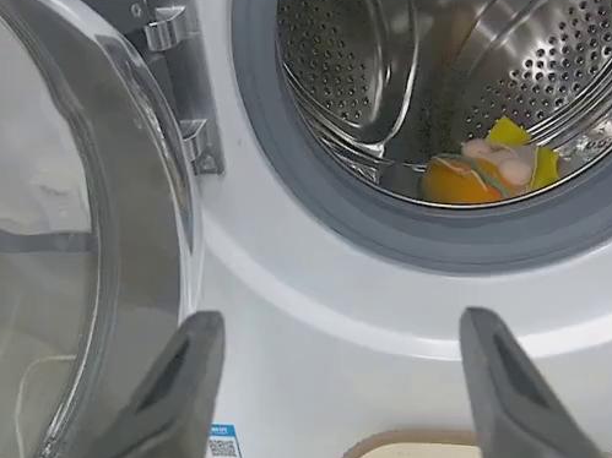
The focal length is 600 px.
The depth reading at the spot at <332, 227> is 47.7 cm.
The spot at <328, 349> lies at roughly 51.8 cm from the camera.
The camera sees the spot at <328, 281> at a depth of 50.2 cm.
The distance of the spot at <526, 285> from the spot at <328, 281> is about 16.3 cm.
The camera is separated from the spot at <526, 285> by 47.4 cm.
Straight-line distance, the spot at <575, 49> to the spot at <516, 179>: 20.0 cm.
